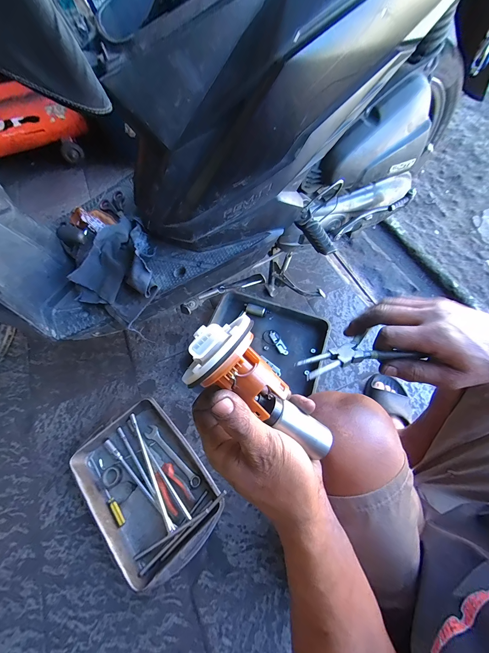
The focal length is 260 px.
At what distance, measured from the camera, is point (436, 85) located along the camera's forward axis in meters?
0.62

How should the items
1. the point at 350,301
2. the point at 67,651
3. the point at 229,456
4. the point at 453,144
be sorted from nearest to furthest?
the point at 229,456, the point at 67,651, the point at 350,301, the point at 453,144

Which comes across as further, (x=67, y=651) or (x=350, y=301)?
(x=350, y=301)

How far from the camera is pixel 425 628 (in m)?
0.24

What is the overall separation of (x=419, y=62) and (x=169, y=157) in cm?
48.5

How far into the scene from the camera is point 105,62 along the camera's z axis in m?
0.33

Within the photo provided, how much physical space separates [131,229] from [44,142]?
3.473ft

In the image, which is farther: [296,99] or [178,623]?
[178,623]

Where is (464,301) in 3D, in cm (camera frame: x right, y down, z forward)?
(76.8, -8.7, 89.3)

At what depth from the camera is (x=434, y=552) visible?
285 mm

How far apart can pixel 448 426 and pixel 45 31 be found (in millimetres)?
762

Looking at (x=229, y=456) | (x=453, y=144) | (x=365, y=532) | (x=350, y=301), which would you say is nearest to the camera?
(x=229, y=456)

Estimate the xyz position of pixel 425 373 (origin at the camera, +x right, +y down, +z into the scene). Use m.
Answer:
(0.178, 0.046, 0.253)

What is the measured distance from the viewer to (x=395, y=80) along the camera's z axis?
0.47 meters

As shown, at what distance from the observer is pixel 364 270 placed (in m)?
0.95

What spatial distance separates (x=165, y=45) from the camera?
1.032 ft

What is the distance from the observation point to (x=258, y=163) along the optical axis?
0.41m

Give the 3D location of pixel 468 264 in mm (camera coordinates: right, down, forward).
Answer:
(834, -232, 954)

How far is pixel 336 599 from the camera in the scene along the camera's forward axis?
203 mm

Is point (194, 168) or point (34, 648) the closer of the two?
point (194, 168)

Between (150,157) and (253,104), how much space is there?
0.20 m

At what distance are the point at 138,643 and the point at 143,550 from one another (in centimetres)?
14.7

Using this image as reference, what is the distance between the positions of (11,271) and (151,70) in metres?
0.40
